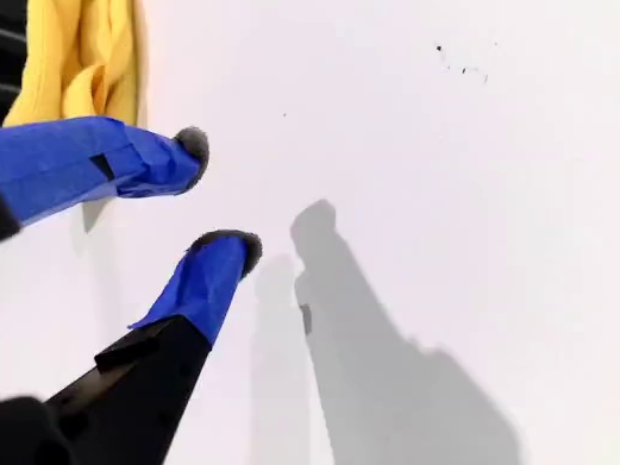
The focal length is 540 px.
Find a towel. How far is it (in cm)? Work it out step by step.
Position in the image: (96, 73)
Opposite edges: (27, 22), (132, 22)
Size in the image = 132 − 27 = 105 px
Real size ≈ 5.9 cm
Distance = focal length × real size / size in the image = 540 × 5.9 / 105 = 30.3 cm
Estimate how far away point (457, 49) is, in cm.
12.3
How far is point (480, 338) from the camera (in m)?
0.107
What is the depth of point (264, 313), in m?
0.165
